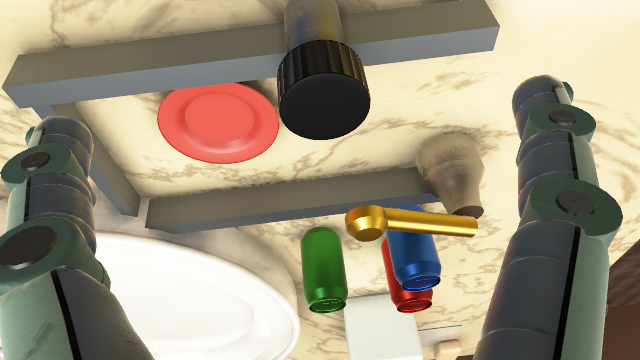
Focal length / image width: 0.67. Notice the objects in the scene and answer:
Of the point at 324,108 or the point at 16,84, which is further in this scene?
the point at 16,84

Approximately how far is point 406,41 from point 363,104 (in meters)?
0.082

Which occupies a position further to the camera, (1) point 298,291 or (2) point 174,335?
(2) point 174,335

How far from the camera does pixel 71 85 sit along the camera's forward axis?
0.332 m

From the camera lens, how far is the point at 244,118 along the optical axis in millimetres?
430

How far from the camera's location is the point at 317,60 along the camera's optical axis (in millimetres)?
266

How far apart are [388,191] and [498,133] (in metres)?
0.141

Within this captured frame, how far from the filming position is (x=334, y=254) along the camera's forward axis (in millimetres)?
591

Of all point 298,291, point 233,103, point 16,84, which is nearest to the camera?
point 16,84

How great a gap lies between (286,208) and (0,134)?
29.5 cm

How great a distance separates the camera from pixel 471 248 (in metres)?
0.725

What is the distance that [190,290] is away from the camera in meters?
0.697

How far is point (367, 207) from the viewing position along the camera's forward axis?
1.293 feet

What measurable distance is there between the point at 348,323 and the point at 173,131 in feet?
1.754

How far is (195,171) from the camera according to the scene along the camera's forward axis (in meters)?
0.496

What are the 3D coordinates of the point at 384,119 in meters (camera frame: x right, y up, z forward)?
(0.068, 0.064, 0.458)

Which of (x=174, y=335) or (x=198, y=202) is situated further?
(x=174, y=335)

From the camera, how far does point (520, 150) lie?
7.7cm

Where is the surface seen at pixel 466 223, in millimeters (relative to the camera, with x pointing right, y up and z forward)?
(147, -44, 435)

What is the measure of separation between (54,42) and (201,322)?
23.59 inches

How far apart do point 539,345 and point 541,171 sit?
0.103ft

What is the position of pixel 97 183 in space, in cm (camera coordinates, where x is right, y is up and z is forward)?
(-23.0, -0.4, 44.7)

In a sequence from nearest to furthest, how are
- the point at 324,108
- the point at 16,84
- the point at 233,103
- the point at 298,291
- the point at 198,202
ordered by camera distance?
the point at 324,108, the point at 16,84, the point at 233,103, the point at 198,202, the point at 298,291
